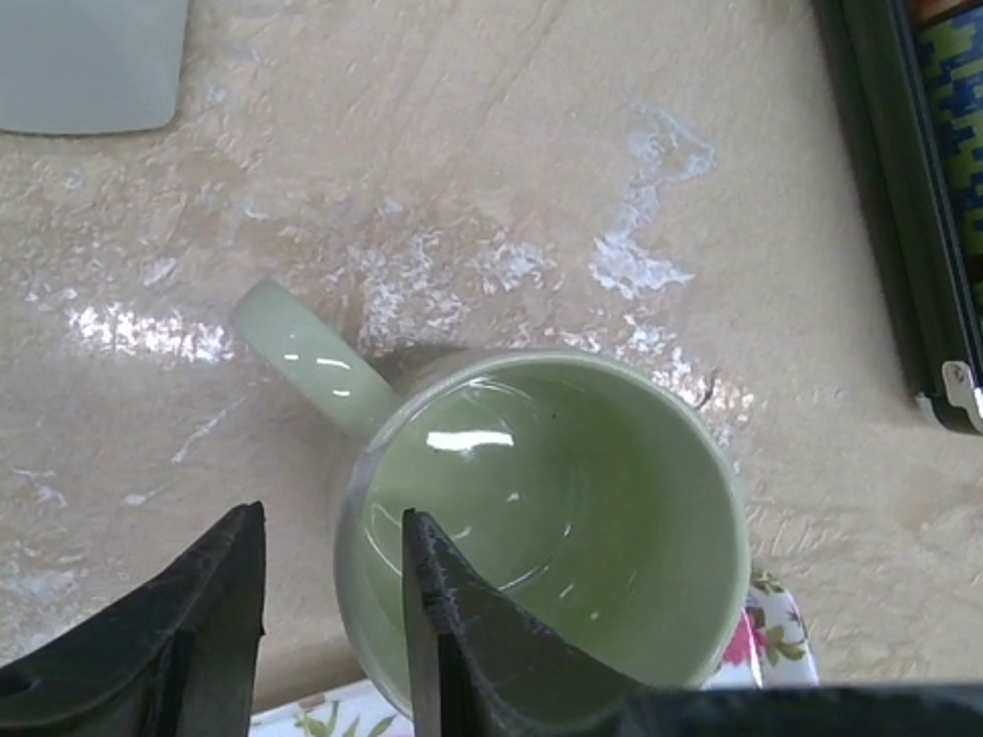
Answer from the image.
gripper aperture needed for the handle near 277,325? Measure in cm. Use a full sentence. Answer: To fit around the handle near 277,325, the fingers should spread 1.4 cm.
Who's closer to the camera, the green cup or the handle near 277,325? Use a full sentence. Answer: Of the green cup and the handle near 277,325, the lower depth value goes to the handle.
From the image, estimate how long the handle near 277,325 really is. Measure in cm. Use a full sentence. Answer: In the real world, the longest dimension of the handle near 277,325 is about 4.1 cm.
